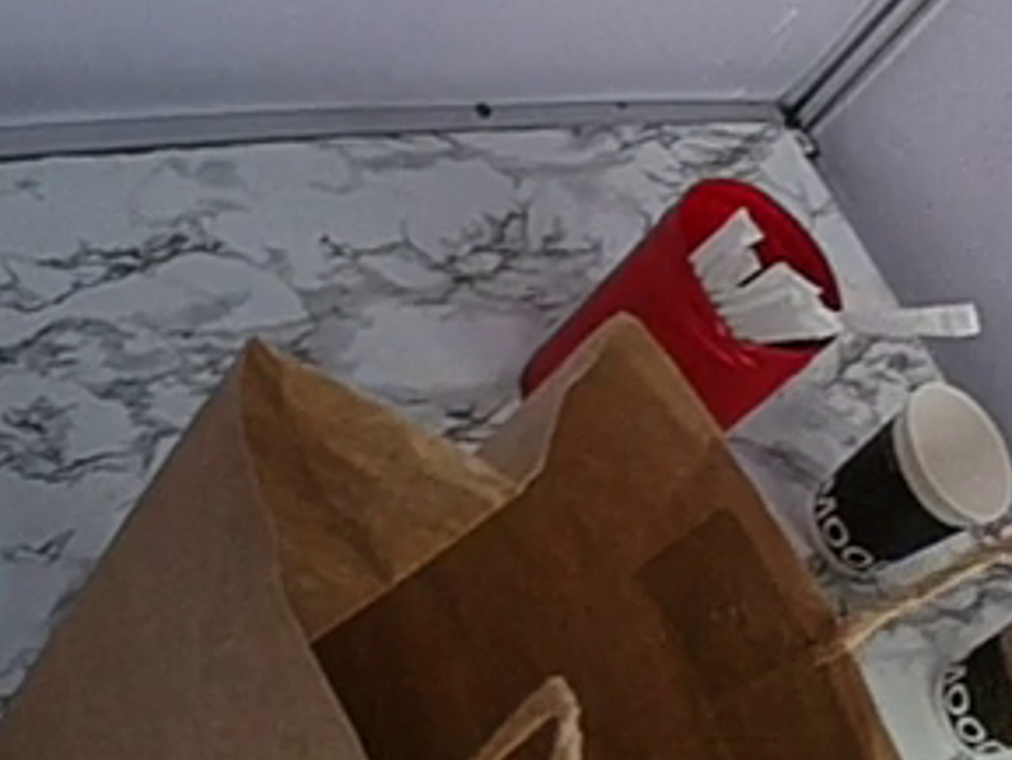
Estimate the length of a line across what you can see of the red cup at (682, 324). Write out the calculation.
Real span: about 9.4 cm
Edge pixels: (620, 267), (761, 398)
Span in pixels = sqrt((761 - 620)^2 + (398 - 267)^2) = 192 px
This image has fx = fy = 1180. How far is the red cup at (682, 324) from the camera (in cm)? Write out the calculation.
Distance = focal length * real span / span in pixels = 1180 * 9.4 / 192 = 57.8 cm
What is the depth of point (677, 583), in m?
0.269
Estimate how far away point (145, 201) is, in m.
0.623
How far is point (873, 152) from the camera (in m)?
0.956
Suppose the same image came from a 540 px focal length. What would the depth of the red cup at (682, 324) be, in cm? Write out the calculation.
Distance = focal length * real span / span in pixels = 540 * 9.4 / 192 = 26.4 cm
